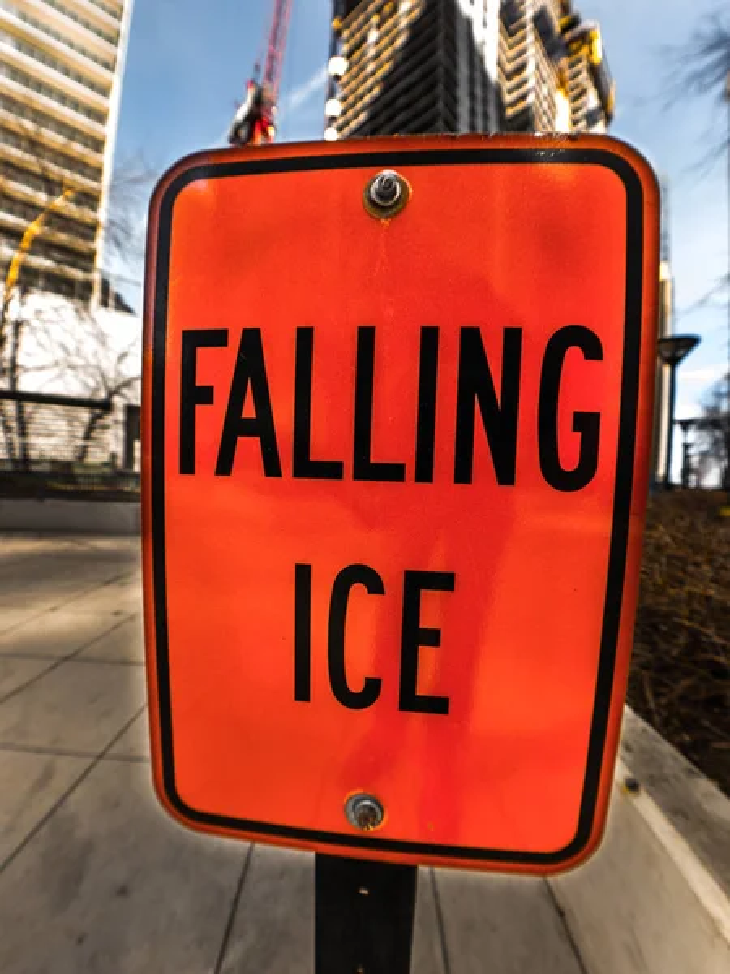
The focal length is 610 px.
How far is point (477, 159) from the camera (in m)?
0.357
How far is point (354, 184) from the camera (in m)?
0.365
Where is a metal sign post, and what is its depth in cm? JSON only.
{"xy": [364, 916], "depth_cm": 42.9}
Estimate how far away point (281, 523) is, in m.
0.377
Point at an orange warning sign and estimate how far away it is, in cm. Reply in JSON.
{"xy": [396, 494], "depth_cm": 36.8}
